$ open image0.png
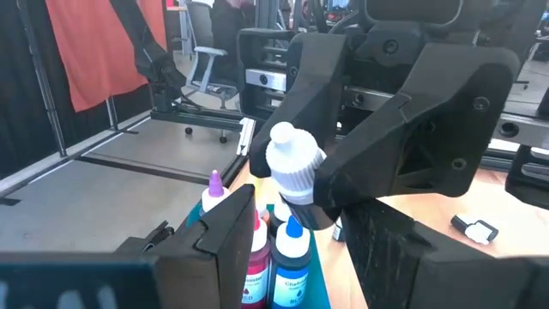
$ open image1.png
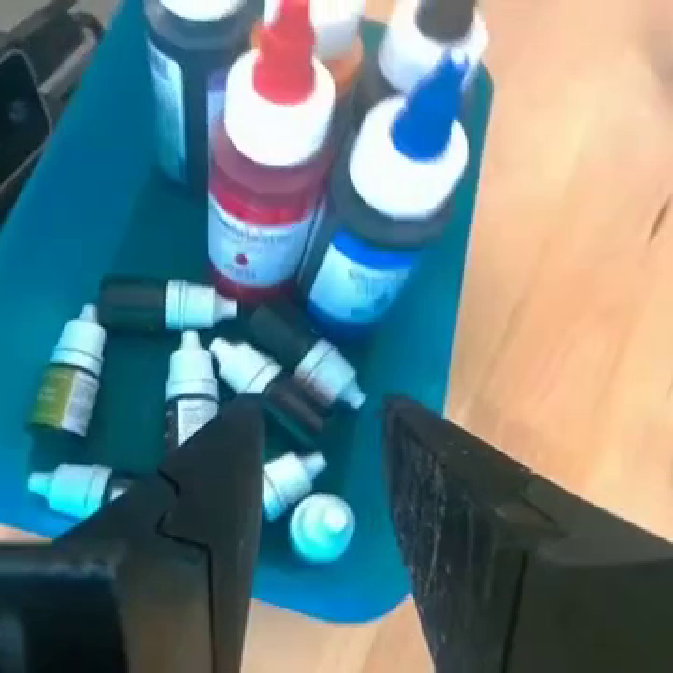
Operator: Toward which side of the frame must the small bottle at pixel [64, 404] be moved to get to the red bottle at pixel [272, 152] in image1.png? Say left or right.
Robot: Right
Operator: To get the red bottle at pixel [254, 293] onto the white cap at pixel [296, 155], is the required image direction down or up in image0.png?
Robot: Up
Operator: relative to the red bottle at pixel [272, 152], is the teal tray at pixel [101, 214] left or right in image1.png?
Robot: Left
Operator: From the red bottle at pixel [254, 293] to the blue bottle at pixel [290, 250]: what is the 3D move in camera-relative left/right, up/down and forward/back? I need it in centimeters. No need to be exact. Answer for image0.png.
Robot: Right by 3 cm, up by 4 cm and back by 2 cm
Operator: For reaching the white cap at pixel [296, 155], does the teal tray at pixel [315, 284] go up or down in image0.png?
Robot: Up
